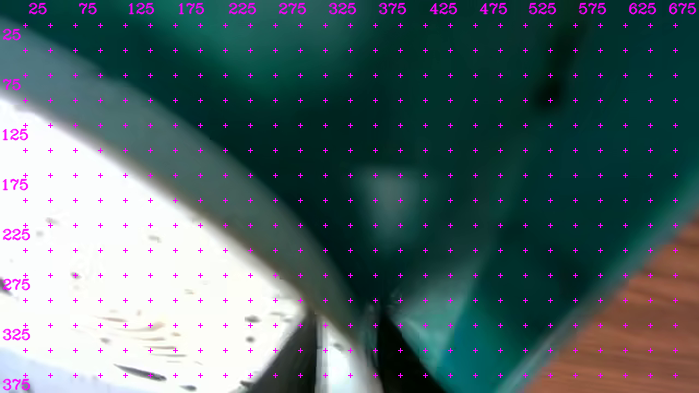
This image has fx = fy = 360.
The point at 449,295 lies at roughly 0.09 m from the camera.
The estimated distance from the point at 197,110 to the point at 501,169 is 0.05 m.
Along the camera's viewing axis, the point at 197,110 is 0.06 m out.
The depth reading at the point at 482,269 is 0.08 m.
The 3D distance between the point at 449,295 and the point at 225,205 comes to 0.06 m.
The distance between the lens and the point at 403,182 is 0.07 m.
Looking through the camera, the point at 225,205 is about 0.07 m away.
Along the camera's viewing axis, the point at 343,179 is 0.07 m out.
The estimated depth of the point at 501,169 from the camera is 0.06 m.
